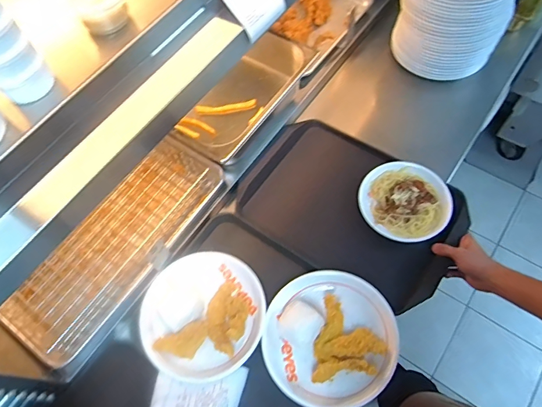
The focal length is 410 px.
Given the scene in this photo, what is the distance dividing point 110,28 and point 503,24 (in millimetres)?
780

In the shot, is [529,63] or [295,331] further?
[529,63]

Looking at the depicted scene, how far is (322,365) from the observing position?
2.126 ft

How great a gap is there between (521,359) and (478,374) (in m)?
0.163

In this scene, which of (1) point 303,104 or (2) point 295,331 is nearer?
(2) point 295,331

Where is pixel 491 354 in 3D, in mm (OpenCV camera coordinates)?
(770, 530, 1421)

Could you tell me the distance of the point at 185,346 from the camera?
0.698 m

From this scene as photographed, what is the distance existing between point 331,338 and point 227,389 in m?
0.187

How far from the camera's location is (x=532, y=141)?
5.172 feet

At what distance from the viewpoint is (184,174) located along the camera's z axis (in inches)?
32.54

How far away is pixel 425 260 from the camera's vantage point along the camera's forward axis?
74.4 cm

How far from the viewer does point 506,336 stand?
1.439m

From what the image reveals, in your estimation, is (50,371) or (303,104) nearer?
(50,371)

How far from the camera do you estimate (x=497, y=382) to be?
1375 mm

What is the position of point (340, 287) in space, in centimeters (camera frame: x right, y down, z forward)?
(12.3, 14.9, 71.9)

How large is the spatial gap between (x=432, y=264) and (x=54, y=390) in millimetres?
675

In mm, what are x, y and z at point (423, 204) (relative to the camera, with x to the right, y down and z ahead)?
(293, 3, 782)

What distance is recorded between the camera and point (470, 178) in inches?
66.41

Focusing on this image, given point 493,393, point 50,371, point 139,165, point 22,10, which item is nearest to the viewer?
point 22,10

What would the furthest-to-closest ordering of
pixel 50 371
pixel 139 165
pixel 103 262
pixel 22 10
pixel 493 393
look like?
pixel 493 393, pixel 139 165, pixel 103 262, pixel 50 371, pixel 22 10

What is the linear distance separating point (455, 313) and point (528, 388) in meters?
0.316

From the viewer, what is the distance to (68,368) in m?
0.696

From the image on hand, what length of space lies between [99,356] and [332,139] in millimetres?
613
